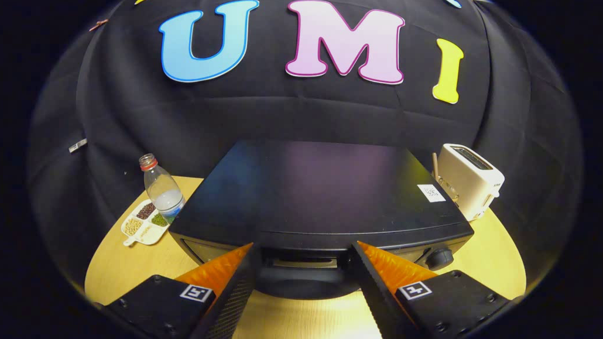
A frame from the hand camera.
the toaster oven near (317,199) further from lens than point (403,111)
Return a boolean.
False
